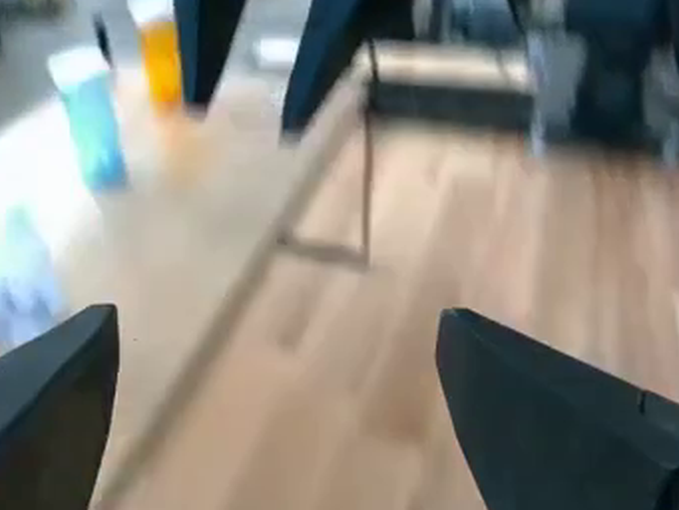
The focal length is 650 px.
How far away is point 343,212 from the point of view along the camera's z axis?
55.4 cm

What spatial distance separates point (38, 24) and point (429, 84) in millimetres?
3597

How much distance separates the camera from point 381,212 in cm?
55.4

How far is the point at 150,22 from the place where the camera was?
1.169ft

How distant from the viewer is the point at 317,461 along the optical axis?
366 millimetres

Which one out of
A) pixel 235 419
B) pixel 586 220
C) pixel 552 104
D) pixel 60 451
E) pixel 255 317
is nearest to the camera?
pixel 60 451

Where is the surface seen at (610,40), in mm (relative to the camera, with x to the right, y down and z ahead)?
(229, -184, 587)

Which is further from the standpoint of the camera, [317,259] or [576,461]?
[317,259]

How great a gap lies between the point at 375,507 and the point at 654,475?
299 mm

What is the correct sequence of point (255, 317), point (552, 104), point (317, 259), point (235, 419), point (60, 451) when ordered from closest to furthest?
point (60, 451), point (235, 419), point (255, 317), point (317, 259), point (552, 104)

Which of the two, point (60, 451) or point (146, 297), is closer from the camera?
point (60, 451)

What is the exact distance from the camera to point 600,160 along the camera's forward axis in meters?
0.613

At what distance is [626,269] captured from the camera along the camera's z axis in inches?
19.52

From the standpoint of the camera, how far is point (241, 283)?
0.263 m

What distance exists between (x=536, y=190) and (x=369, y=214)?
0.473ft

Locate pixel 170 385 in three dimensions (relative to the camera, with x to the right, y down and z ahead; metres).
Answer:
(-0.059, 0.046, 0.221)

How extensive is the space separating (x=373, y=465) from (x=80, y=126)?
0.238m

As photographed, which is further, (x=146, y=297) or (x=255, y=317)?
(x=255, y=317)

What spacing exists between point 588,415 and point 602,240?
478 millimetres

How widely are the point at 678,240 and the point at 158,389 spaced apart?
17.27 inches

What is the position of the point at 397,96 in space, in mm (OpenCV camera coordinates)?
(58, -167, 693)

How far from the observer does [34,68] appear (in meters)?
3.012

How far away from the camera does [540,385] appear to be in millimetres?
85
